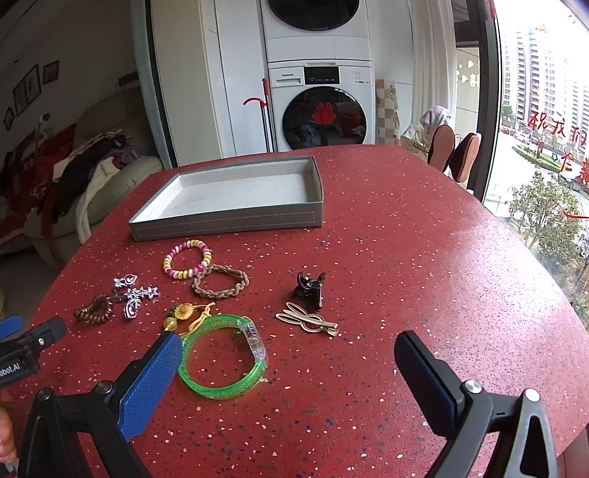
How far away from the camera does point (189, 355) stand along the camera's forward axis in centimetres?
18.3

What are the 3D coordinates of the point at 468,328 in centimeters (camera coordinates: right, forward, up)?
(16.0, 17.8, -7.7)

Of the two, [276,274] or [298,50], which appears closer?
[276,274]

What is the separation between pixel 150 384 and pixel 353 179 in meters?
0.456

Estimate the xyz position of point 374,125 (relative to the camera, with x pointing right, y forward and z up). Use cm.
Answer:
(48.6, 137.0, 69.6)

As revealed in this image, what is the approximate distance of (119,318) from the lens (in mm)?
218

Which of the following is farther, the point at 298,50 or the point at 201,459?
the point at 298,50

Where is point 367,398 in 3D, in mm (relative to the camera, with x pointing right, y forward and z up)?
(53, 146, -110)

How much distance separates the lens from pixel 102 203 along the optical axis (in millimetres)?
917

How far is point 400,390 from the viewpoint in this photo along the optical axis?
0.146 metres

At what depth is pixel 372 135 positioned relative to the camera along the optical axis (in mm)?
1403

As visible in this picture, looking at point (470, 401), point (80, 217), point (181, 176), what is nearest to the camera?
point (470, 401)

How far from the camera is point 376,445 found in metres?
0.116

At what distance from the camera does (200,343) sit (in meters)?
0.194

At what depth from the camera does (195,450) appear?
4.56 inches

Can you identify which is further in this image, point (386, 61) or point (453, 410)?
point (386, 61)

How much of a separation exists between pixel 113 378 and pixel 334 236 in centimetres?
29.1

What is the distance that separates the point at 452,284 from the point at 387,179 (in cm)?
28.3

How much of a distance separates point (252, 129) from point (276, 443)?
1.552m

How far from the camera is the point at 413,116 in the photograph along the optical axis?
1.214 metres

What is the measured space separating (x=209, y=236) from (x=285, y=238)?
0.353 feet

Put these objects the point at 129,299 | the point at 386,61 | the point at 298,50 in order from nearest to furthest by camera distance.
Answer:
1. the point at 129,299
2. the point at 298,50
3. the point at 386,61

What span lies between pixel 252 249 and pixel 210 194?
204 mm
